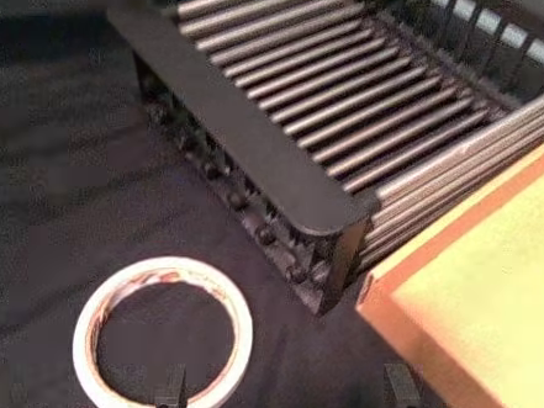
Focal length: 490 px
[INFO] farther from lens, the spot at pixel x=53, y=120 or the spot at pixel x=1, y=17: the spot at pixel x=1, y=17
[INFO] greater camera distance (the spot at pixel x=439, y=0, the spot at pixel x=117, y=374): the spot at pixel x=439, y=0
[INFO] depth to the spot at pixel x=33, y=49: 43.0 centimeters
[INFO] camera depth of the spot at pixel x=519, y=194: 33.4 centimeters
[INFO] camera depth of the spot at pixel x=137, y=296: 27.5 centimeters
